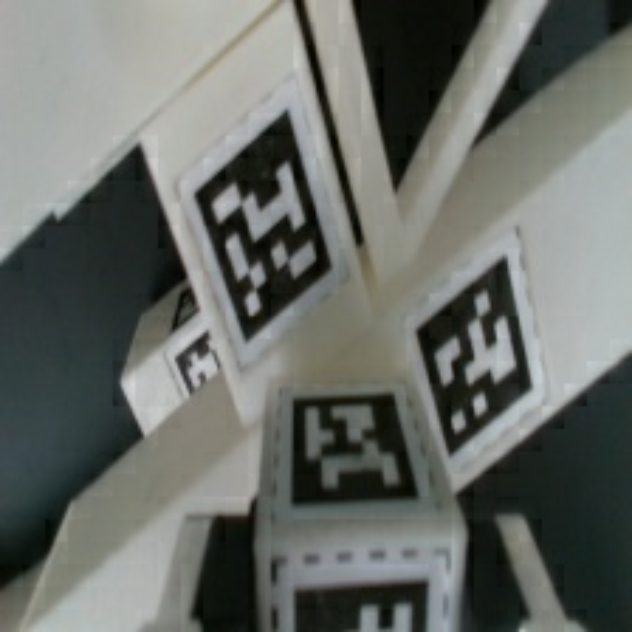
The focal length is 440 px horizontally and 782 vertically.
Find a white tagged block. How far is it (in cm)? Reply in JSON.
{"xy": [472, 342], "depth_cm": 9.7}
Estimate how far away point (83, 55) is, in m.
0.079
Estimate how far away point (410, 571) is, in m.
0.063
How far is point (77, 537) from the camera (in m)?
0.111
